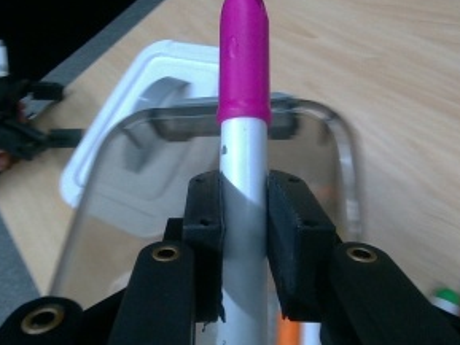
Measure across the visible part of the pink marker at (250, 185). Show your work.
Actual size ≈ 1.2 cm
Opposite edges: (224, 185), (265, 186)
Size in the image = √((265 - 224)² + (186 - 185)²) = 41 px
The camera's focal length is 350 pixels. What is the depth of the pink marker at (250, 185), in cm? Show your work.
Distance = focal length × actual size / size in the image = 350 × 1.2 / 41 = 10.2 cm
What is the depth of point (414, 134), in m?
0.304
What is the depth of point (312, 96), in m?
0.353
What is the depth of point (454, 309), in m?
0.232
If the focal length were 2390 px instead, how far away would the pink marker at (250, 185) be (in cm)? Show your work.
Distance = focal length × actual size / size in the image = 2390 × 1.2 / 41 = 70.0 cm
